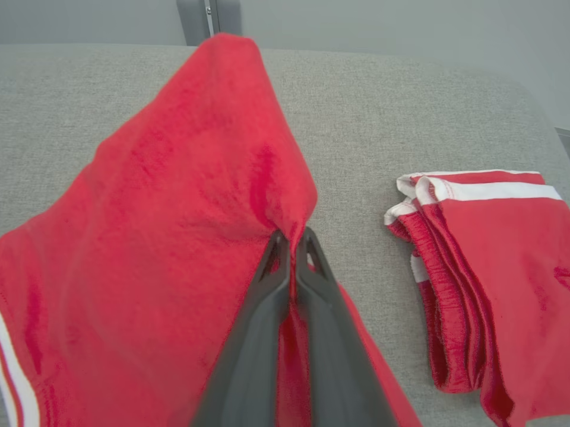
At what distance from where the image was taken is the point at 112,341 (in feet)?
0.467

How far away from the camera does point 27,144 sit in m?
0.222

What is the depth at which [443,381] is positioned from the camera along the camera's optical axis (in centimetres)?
18.3

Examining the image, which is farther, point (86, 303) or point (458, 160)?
point (458, 160)

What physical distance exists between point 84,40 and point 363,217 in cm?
65.2

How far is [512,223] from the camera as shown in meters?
0.193

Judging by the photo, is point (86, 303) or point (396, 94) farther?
point (396, 94)

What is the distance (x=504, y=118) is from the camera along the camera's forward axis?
305 millimetres

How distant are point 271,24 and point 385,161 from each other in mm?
453

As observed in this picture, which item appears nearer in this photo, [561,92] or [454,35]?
[454,35]

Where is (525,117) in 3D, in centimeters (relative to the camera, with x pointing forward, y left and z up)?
(30.9, -25.9, 10.3)

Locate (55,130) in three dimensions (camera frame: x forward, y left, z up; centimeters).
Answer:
(23.0, 18.7, 6.8)

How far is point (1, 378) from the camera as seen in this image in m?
0.155

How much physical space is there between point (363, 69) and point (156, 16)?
44.2cm

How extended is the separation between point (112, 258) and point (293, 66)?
25.3cm

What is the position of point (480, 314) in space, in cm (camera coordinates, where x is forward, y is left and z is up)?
(17.0, -11.3, -5.9)

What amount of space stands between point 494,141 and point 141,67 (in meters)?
0.352

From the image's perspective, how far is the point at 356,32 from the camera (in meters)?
0.573

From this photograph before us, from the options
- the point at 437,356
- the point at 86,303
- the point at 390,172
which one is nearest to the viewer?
the point at 86,303

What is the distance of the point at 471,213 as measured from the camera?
0.620ft

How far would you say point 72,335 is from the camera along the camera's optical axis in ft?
0.495

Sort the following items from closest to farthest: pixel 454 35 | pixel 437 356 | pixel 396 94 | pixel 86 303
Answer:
pixel 86 303 < pixel 437 356 < pixel 396 94 < pixel 454 35

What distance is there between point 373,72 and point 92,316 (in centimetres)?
32.8
